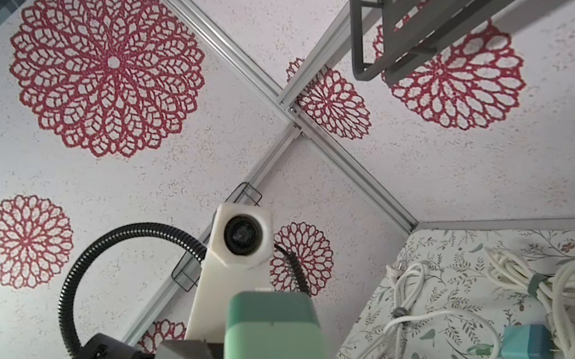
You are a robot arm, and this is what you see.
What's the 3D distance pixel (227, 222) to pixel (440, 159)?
Around 56.1 cm, point to point.
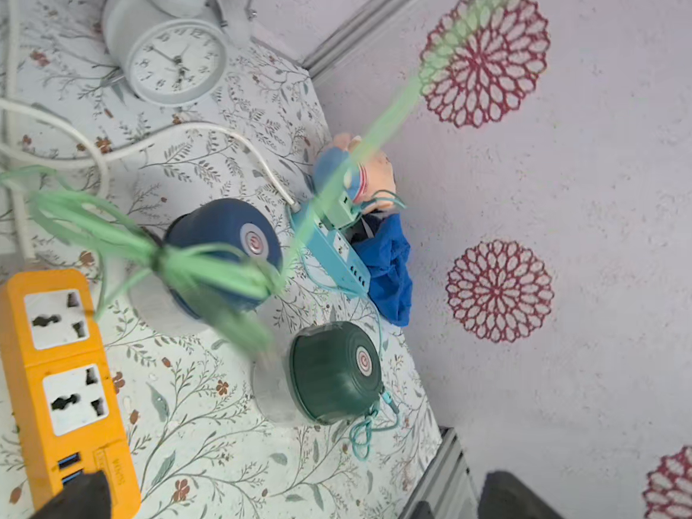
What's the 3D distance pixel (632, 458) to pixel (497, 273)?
Around 32.8 cm, point to point.
